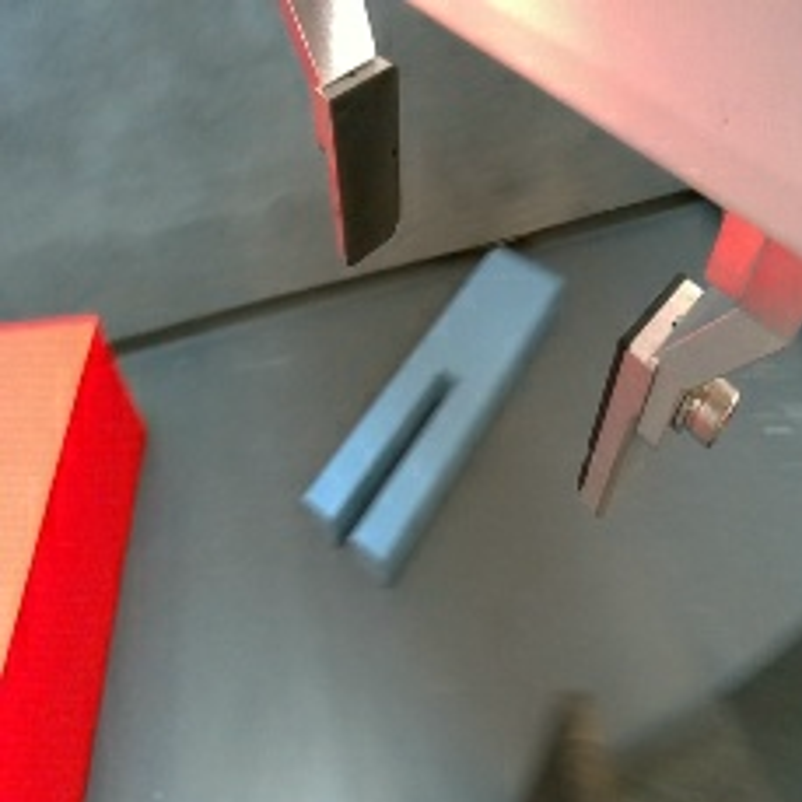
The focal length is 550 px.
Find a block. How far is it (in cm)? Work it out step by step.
Pixel: (379, 492)
Edges: (348, 537), (520, 256)
Size in the image = √((520 − 348)² + (537 − 256)²) = 329 px
Real size ≈ 14.4 cm
Distance = focal length × real size ÷ size in the image = 550 × 14.4 ÷ 329 = 24.1 cm
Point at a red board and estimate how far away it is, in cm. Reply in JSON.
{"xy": [71, 439], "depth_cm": 18.7}
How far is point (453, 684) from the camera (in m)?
0.20
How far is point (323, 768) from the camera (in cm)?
18.2
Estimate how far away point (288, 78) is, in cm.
27.2
